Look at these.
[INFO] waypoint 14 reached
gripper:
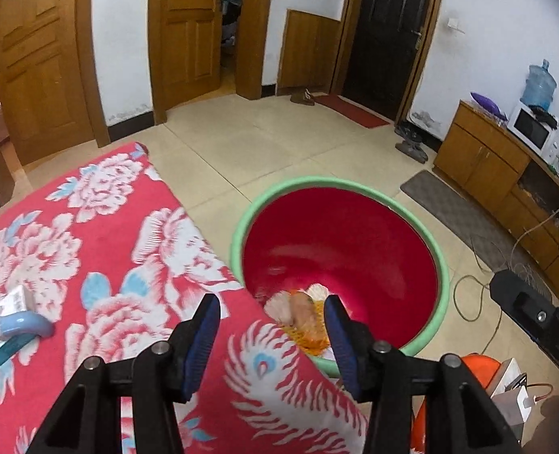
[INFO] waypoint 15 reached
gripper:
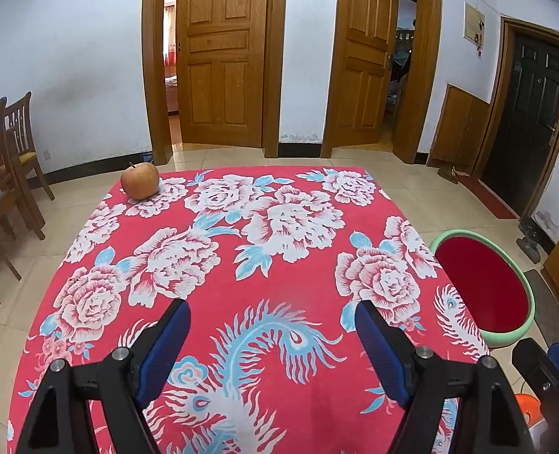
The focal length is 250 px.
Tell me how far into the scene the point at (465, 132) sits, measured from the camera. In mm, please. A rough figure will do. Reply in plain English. The distance from the camera to the point at (465, 132) is 1902 mm.
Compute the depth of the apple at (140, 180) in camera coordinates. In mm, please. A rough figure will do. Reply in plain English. Measured from the camera, the apple at (140, 180) is 361 mm away.
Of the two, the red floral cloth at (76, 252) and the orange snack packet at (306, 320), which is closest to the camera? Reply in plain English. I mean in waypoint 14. Checking the red floral cloth at (76, 252) against the orange snack packet at (306, 320), the one with less depth is the red floral cloth.
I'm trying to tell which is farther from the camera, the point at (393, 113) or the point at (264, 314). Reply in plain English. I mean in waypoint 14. Comparing the point at (264, 314) and the point at (393, 113), the more distant object is the point at (393, 113).
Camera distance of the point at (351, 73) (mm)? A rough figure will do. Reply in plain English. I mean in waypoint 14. The depth of the point at (351, 73) is 2275 mm.
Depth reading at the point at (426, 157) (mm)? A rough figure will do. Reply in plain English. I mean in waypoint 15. The camera sees the point at (426, 157) at a depth of 2118 mm.
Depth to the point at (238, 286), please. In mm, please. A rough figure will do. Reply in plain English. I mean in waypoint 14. The picture puts the point at (238, 286) at a depth of 191 mm.
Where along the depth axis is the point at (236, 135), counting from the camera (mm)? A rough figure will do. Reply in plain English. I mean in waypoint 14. The point at (236, 135) lies at roughly 1495 mm from the camera.
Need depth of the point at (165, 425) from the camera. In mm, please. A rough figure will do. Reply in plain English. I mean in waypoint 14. The range from the camera to the point at (165, 425) is 41 mm.
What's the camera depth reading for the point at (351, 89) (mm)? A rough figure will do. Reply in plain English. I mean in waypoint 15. In camera coordinates, the point at (351, 89) has a depth of 1919 mm.
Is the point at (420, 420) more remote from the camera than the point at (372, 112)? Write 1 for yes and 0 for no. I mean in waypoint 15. 0
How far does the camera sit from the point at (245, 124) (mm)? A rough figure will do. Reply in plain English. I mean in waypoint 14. From where the picture was taken, the point at (245, 124) is about 1627 mm away.
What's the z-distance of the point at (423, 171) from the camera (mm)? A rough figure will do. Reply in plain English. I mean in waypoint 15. The scene depth at the point at (423, 171) is 1998 mm.
